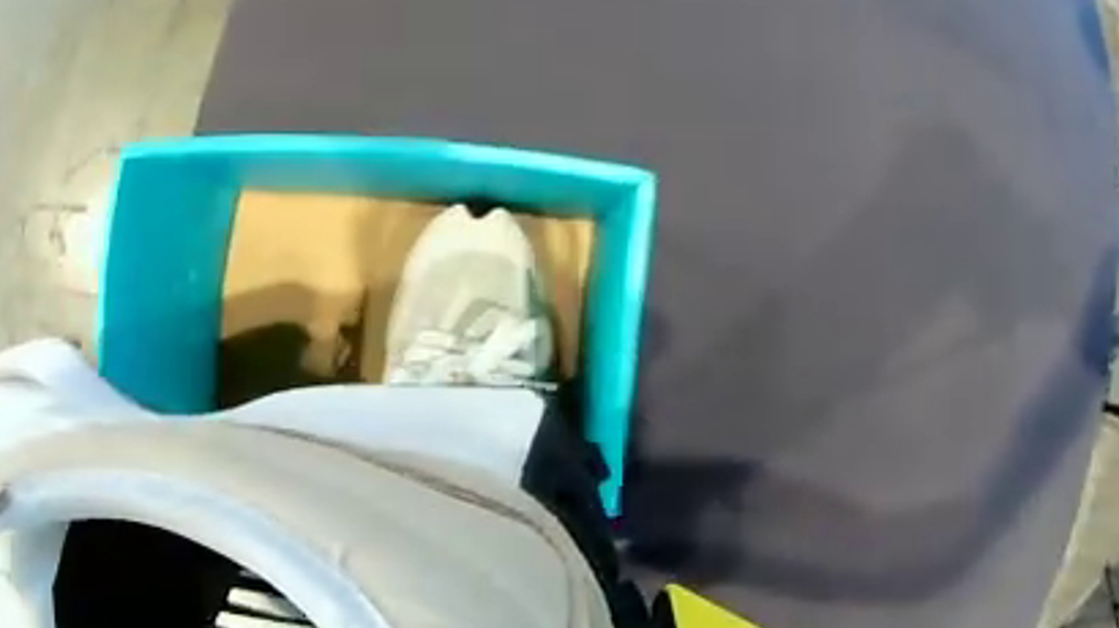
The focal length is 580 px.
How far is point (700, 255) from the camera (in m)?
0.420
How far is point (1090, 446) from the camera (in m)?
0.544
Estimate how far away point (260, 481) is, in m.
0.067
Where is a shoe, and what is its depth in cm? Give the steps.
Position in the image: (468, 326)
Endpoints: (396, 293), (541, 298)
Size in the image = √((541 − 396)² + (298 − 293)²) = 145 px
True size ≈ 8.6 cm
Distance from the camera = focal length × true size ÷ size in the image = 580 × 8.6 ÷ 145 = 34.4 cm
